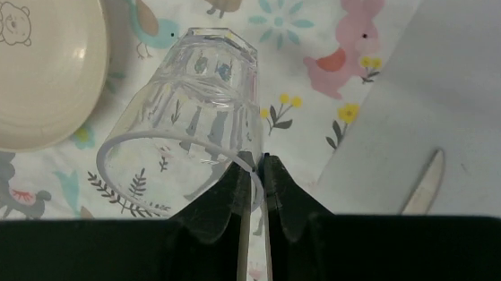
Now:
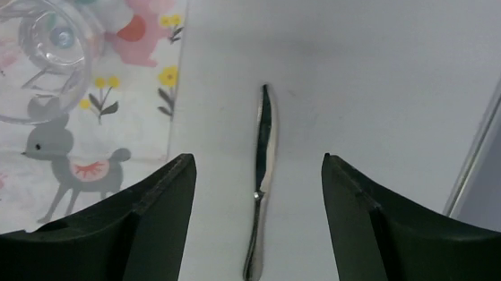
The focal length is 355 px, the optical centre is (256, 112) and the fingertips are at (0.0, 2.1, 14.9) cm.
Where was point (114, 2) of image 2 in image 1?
[326, 32]
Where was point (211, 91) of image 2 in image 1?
[381, 138]
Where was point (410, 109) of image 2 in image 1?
out of view
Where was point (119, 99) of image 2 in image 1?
[294, 119]
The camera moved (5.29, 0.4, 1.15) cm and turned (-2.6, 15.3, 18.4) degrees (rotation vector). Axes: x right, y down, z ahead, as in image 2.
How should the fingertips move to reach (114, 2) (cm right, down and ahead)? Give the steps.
Same point in image 1: (326, 32)
Lens distortion: small
With the camera's turn undone = (326, 32) rotated by (2.6, -15.3, -18.4) degrees = (201, 13)
Parallax in x = 201 − 114 = 87 px
Pixels from centre = 201 − 256 = -55 px
Depth = (focal length × move right − pixels from centre × move ahead) ÷ parallax = (355 × 5.29 − (-55) × 1.15) ÷ 87 = (1877.95 − (-63.25)) ÷ 87 = 1941.2 ÷ 87 = 22.3 cm
Right of the camera = (x − centre x) × depth ÷ focal length = (114 − 256) × 22.3 ÷ 355 = -8.9 cm
Down from the camera = (y − centre y) × depth ÷ focal length = (2 − 112) × 22.3 ÷ 355 = -6.9 cm
From the fingertips = (right, down, depth) − fingertips = (-8.9, -6.9, 22.3) − (0.0, 2.1, 14.9) = (-8.9, -9.0, 7.4) cm
Is that point where the fingertips would close? no
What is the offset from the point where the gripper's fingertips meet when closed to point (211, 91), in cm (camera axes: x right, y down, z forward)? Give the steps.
Same point in image 1: (381, 138)
Lens distortion: small
With the camera's turn undone = (381, 138) rotated by (2.6, -15.3, -18.4) degrees = (282, 97)
Parallax in x = 282 − 211 = 71 px
Pixels from centre = 282 − 256 = 26 px
Depth = (focal length × move right − pixels from centre × move ahead) ÷ parallax = (355 × 5.29 − 26 × 1.15) ÷ 71 = (1877.95 − 29.9) ÷ 71 = 1848.05 ÷ 71 = 26.0 cm
Right of the camera = (x − centre x) × depth ÷ focal length = (211 − 256) × 26.0 ÷ 355 = -3.3 cm
Down from the camera = (y − centre y) × depth ÷ focal length = (91 − 112) × 26.0 ÷ 355 = -1.5 cm
From the fingertips = (right, down, depth) − fingertips = (-3.3, -1.5, 26.0) − (0.0, 2.1, 14.9) = (-3.3, -3.6, 11.1) cm
Is that point where the fingertips would close? no
